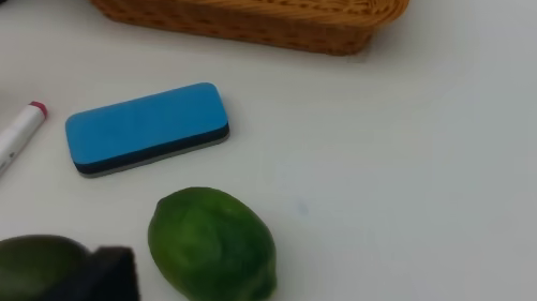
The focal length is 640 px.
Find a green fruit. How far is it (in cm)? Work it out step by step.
Pixel: (212, 250)
Opposite edges: (163, 199), (263, 299)
Size in pixels = √((263 - 163)² + (299 - 199)²) = 141 px
Real size ≈ 8.4 cm
Depth = focal length · real size / size in pixels = 640 · 8.4 / 141 = 38.1 cm
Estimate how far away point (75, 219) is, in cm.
42.8
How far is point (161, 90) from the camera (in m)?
0.509
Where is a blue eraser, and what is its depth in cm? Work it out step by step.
Pixel: (146, 130)
Opposite edges: (69, 149), (224, 110)
Size in pixels = √((224 - 69)² + (149 - 110)²) = 160 px
Real size ≈ 10.7 cm
Depth = focal length · real size / size in pixels = 640 · 10.7 / 160 = 42.8 cm
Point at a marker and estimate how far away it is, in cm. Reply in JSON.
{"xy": [32, 114], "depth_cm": 47.5}
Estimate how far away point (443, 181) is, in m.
0.463
